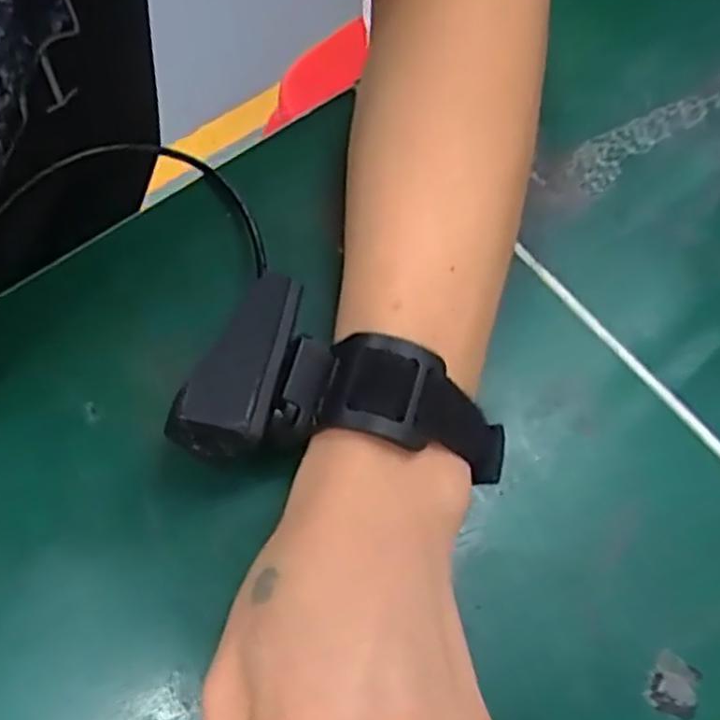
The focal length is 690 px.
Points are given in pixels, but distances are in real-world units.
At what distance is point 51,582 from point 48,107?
19.3 centimetres

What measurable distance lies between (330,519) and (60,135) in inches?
8.27

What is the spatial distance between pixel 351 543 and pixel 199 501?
7.6 centimetres

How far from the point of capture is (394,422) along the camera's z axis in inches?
8.45

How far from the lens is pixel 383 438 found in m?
0.215

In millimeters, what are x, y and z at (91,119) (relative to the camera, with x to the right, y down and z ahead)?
(-116, -98, 302)

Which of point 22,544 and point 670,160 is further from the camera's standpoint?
point 670,160

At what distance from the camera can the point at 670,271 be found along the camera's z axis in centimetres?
32.1

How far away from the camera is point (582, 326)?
297mm

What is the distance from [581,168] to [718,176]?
0.061 metres

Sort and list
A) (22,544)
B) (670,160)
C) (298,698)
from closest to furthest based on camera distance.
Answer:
(298,698) → (22,544) → (670,160)

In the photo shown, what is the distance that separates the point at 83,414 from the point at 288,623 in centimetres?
12.7

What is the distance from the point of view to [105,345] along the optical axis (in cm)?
27.2

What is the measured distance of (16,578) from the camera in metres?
0.233

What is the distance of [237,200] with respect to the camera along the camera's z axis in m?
0.302

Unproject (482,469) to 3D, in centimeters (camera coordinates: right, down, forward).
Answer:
(4.0, 4.0, 23.6)

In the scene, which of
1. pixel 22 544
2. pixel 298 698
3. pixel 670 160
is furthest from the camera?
pixel 670 160

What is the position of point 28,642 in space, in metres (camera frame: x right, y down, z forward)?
(-0.122, 0.104, 0.226)

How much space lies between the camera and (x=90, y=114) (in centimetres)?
30.0

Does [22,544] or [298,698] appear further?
[22,544]

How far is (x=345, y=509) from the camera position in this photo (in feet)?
0.663

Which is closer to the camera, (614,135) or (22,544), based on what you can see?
(22,544)

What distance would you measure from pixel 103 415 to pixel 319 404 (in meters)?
0.091
